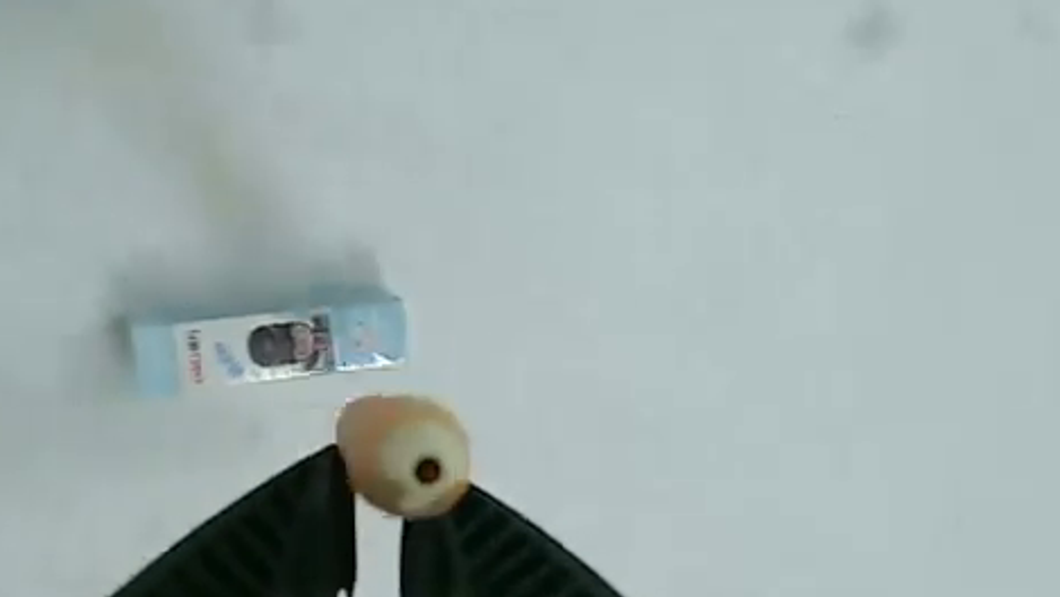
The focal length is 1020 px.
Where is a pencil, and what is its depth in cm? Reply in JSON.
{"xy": [403, 451], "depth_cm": 12.7}
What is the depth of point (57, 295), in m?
0.238
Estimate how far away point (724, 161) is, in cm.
26.3
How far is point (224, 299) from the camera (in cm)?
24.5
